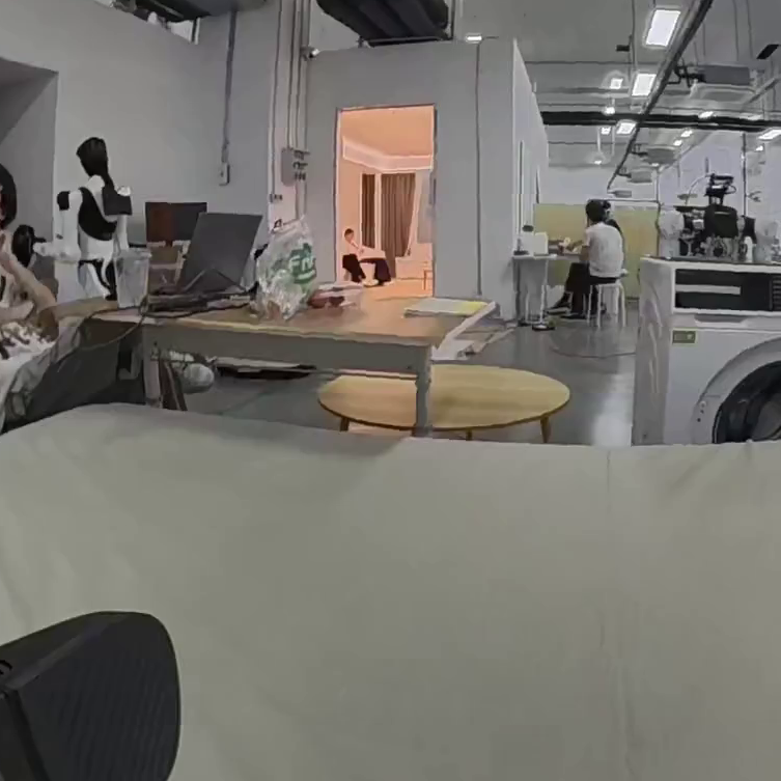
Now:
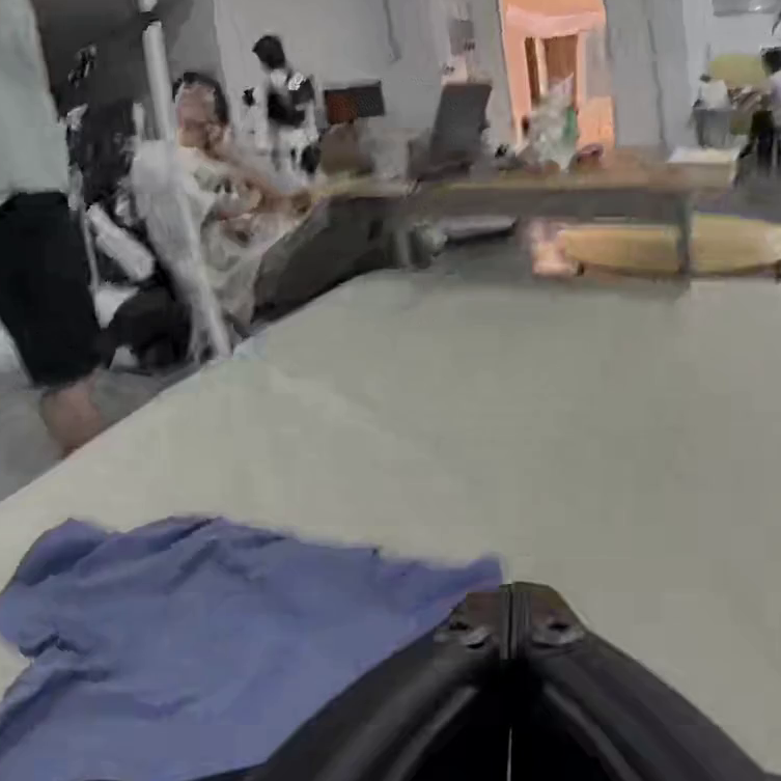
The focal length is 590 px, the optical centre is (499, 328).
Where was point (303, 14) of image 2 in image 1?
[142, 120]
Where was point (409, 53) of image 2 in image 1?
[240, 176]
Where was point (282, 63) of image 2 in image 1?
[102, 170]
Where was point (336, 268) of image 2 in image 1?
[83, 393]
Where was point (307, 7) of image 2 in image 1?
[148, 115]
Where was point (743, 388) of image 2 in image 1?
[370, 568]
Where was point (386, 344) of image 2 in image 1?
[54, 480]
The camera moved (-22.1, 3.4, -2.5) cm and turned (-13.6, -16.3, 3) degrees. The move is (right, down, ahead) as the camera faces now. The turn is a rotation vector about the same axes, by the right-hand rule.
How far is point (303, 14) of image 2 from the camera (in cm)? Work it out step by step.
Match in image 1: (142, 120)
Lens distortion: too large to triangulate
Estimated depth ≈ 474.7 cm
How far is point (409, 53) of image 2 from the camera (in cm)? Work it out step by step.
Match in image 1: (240, 176)
Lens distortion: too large to triangulate
Estimated depth ≈ 556.7 cm
